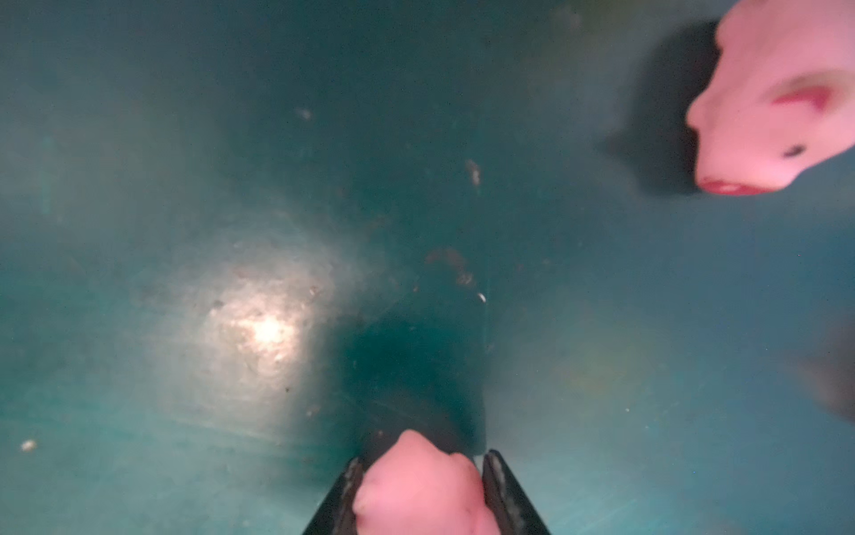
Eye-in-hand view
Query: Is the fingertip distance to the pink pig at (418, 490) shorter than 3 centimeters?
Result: Yes.
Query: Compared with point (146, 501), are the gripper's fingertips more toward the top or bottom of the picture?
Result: Top.
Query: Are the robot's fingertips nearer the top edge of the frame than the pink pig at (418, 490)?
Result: Yes.
